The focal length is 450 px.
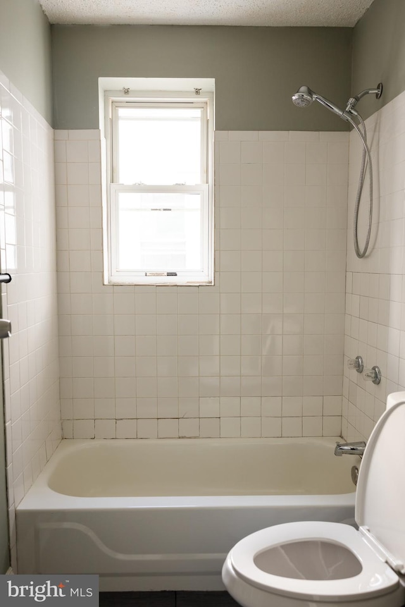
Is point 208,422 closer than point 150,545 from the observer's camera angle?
No

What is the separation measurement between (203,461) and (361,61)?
219cm

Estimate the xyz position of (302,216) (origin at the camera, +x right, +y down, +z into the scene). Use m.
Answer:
(0.53, -0.46, 2.40)

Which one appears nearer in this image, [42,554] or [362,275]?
[42,554]

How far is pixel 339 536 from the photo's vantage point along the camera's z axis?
153cm

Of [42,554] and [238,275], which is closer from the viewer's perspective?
[42,554]

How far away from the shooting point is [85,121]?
7.66 feet

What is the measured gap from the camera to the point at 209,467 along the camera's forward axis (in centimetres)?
242

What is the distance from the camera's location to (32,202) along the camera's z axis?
1997 millimetres

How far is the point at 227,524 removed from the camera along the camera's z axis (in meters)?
1.84

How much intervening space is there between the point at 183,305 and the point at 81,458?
0.97m

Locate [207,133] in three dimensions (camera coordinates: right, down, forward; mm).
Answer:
(31, -964, 2562)

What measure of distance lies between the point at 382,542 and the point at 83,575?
1162 millimetres

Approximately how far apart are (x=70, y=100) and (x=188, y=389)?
164 centimetres

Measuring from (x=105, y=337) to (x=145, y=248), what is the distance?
556mm

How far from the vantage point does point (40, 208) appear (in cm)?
211

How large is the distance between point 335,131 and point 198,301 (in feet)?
3.78

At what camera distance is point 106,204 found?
8.13 feet

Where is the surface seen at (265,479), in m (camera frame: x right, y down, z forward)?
(0.34, 0.94, 2.41)

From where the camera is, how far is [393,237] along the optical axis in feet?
6.17

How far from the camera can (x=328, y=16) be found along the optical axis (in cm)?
221
